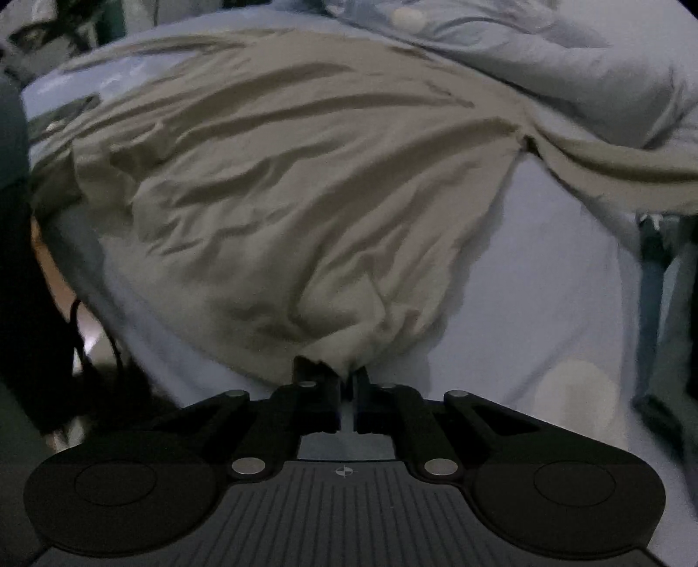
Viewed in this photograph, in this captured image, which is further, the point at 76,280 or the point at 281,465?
the point at 76,280

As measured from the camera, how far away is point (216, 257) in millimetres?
190

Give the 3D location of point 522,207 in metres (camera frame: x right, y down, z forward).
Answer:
(0.177, -0.086, 0.289)

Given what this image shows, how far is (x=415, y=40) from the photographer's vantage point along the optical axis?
571 millimetres

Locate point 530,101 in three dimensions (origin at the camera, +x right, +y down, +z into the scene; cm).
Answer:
(38.4, -39.8, 52.0)

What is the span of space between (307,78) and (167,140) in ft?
0.66

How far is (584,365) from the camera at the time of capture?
0.660 ft

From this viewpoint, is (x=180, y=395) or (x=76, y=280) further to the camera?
(x=76, y=280)

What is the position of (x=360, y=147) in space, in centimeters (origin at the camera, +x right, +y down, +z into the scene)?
(1.3, -12.4, 26.2)

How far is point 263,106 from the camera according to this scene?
0.939 feet

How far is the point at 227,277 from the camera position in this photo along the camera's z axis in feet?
0.60

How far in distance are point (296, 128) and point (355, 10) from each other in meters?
0.65

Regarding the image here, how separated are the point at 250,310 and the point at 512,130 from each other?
403mm

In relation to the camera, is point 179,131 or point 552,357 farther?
point 179,131

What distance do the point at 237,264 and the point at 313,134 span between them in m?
0.15

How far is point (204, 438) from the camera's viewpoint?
0.06 m

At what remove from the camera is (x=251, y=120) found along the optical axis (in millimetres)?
269

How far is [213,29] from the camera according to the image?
1.723ft

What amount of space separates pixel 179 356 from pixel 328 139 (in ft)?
0.69

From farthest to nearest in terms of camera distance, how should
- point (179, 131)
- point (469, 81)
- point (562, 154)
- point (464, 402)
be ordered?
point (469, 81) → point (562, 154) → point (179, 131) → point (464, 402)

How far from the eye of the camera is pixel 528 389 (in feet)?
0.61

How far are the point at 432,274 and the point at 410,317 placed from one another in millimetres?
42

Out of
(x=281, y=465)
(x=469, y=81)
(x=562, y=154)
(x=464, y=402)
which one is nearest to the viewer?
(x=281, y=465)
